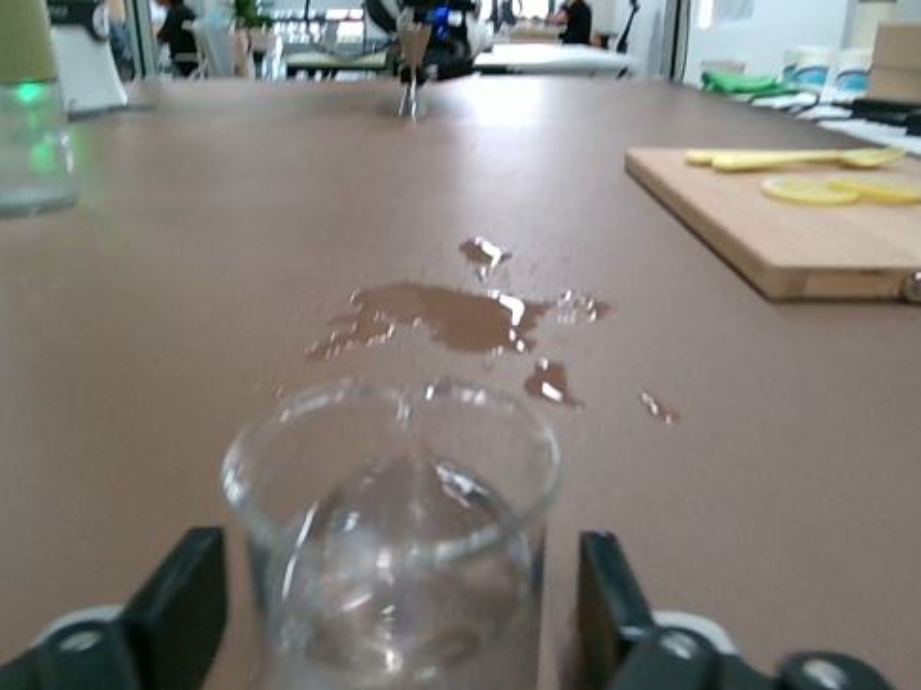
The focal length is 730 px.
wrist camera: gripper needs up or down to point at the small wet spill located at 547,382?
up
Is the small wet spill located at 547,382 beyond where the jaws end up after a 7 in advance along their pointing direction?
No
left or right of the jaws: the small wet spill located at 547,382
right
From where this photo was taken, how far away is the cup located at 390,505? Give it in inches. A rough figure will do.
6
